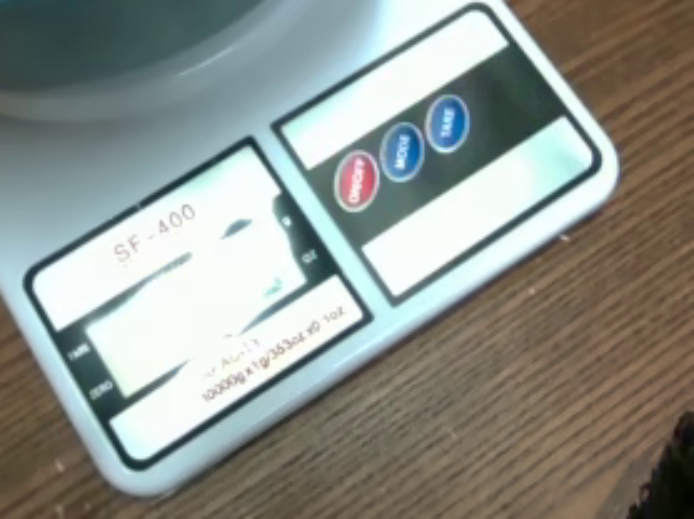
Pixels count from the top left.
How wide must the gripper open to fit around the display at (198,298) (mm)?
68
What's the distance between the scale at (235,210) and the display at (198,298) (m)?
0.024
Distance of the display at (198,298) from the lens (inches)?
7.8
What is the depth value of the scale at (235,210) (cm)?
20.4
